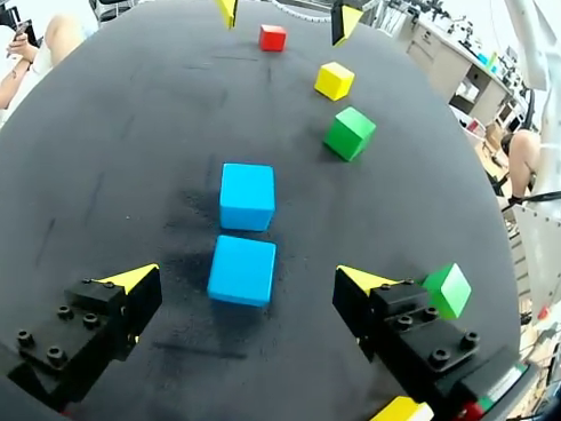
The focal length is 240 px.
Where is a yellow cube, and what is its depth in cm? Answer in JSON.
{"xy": [335, 78], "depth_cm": 22.7}
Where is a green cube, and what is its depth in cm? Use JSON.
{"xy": [351, 133], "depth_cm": 17.7}
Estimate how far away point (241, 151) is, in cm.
19.1
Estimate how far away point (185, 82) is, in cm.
24.0
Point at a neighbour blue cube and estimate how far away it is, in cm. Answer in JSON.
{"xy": [241, 272], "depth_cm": 10.9}
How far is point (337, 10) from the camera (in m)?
0.16
